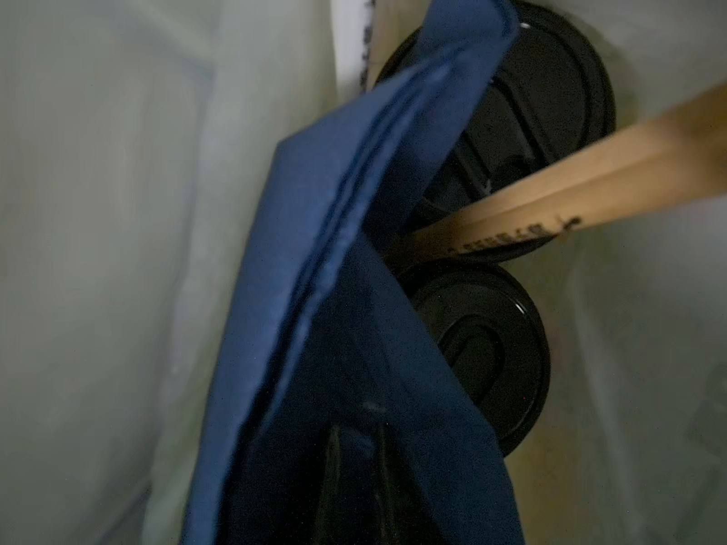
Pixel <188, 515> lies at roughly 6.3 centimeters from the camera.
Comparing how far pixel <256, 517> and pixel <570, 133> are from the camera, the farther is pixel <570, 133>.
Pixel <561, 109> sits 10.2 centimeters from the camera.
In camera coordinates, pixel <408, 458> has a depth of 8.4 centimeters.
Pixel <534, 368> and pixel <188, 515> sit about 12.8 centimeters from each other.
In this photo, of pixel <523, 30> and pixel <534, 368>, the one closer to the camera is pixel <523, 30>.
